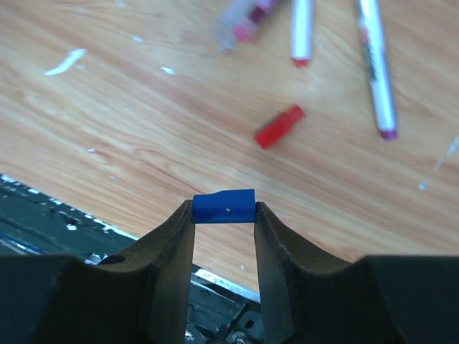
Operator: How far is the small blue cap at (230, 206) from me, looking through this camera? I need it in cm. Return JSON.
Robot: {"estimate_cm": 13.6}
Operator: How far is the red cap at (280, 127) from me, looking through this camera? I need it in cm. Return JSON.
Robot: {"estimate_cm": 17.4}
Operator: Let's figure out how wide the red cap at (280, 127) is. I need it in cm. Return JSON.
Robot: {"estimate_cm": 1.2}
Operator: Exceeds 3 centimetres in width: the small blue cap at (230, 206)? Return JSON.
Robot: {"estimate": false}
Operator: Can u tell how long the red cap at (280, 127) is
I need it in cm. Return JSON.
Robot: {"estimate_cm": 3.4}
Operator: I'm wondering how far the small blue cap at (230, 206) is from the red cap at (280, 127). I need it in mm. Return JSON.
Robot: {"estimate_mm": 66}
